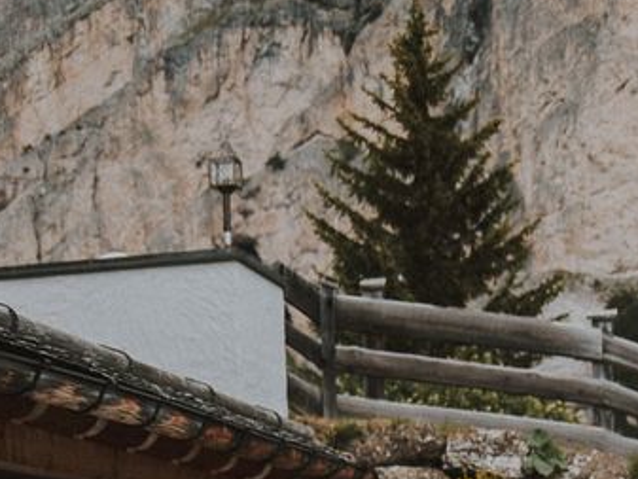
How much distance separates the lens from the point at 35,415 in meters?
4.89

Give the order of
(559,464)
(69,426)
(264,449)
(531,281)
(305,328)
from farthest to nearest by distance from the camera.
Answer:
1. (531,281)
2. (305,328)
3. (559,464)
4. (264,449)
5. (69,426)

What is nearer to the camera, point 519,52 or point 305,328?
point 305,328

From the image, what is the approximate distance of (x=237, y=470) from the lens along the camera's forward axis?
703cm

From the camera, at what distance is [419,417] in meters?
9.18

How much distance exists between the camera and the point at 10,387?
453 centimetres

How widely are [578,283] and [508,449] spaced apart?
5916cm

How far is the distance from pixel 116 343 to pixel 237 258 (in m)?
0.74

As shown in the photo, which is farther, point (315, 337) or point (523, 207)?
point (523, 207)

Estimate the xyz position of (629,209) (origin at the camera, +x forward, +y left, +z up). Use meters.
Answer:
(68.18, -12.82, 1.25)

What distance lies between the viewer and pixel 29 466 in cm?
548

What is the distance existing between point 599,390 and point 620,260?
59109mm

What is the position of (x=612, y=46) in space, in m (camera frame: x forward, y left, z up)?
(70.58, -12.54, 8.25)

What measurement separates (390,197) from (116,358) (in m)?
21.1

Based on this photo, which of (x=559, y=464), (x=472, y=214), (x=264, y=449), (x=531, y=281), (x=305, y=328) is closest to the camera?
(x=264, y=449)

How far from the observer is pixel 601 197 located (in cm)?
6871

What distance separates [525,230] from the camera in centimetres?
2759

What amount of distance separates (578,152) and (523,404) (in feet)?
199

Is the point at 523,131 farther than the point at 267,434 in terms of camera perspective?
Yes

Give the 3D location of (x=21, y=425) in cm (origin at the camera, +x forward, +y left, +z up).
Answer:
(540, 96, -60)

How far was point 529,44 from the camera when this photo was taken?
2897 inches

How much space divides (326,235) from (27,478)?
18926mm

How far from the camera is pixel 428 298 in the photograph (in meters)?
24.8
